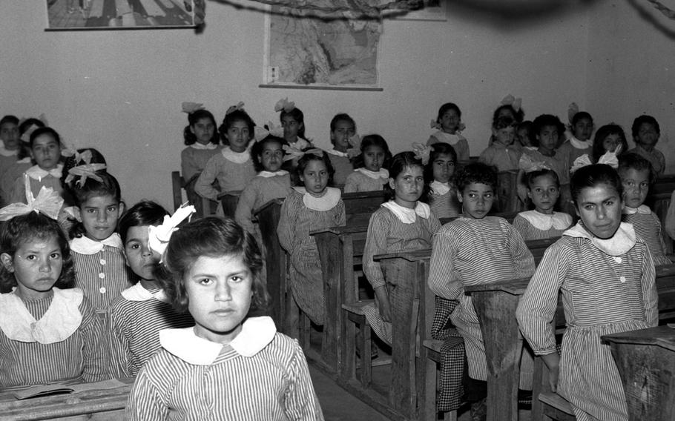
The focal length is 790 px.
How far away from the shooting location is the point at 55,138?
608 cm

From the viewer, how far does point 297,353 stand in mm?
1816

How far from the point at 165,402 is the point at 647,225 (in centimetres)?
340

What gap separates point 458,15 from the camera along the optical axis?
29.7 ft

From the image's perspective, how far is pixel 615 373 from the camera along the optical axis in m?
2.59

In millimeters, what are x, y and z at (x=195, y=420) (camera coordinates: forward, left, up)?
(1707, 308, -456)

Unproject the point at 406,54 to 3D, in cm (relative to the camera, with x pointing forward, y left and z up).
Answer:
(881, -77, 175)

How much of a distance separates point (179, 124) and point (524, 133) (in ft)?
11.7

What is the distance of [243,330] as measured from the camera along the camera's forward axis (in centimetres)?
179

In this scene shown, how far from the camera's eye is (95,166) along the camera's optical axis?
3.85 meters

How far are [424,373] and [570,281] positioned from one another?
3.39 ft

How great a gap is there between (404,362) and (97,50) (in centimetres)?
529

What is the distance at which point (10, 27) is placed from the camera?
7.37m

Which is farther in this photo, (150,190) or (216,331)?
(150,190)

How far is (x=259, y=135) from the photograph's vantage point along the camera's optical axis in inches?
243

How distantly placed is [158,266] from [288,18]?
21.8 ft

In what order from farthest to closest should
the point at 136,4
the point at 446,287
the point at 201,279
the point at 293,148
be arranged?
the point at 136,4, the point at 293,148, the point at 446,287, the point at 201,279

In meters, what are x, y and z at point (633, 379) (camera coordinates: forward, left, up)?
(2.25, -0.85, -0.48)

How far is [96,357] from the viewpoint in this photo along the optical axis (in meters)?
2.70

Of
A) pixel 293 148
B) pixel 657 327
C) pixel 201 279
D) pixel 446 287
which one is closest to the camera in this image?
pixel 201 279

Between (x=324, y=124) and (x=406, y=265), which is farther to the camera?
(x=324, y=124)

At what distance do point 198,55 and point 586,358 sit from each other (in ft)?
20.1

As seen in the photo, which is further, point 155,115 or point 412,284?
point 155,115
